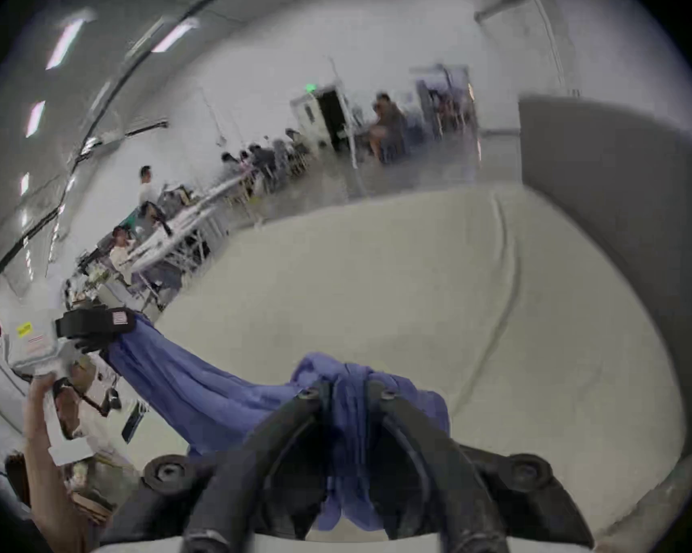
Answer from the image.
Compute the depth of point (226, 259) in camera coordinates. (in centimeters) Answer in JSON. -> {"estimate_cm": 124.3}
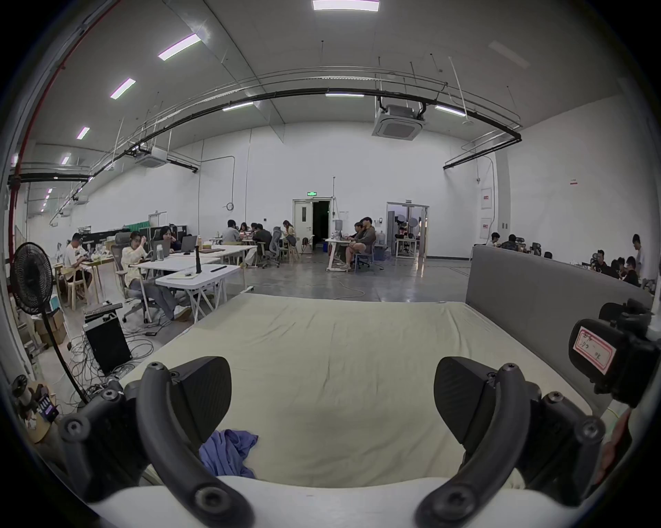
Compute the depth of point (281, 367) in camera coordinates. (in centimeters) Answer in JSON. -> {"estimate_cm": 73.4}
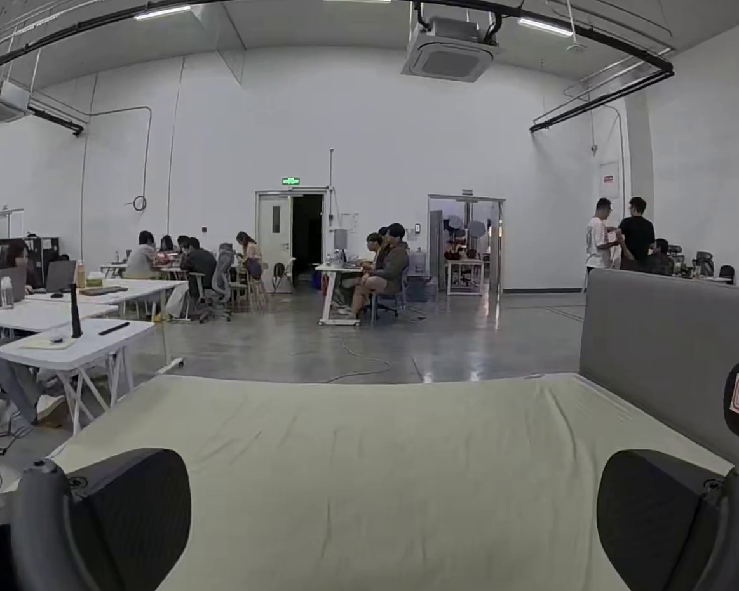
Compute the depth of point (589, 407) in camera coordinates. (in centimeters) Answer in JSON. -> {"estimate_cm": 116.2}
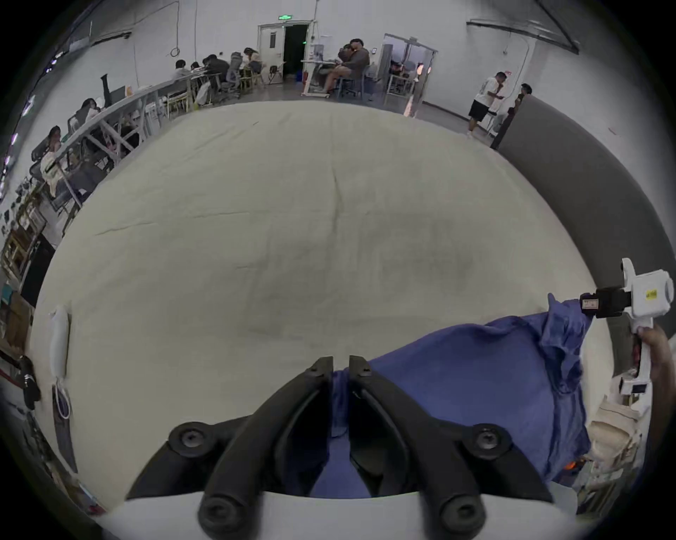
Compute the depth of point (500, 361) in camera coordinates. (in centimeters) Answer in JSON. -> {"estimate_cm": 15.0}
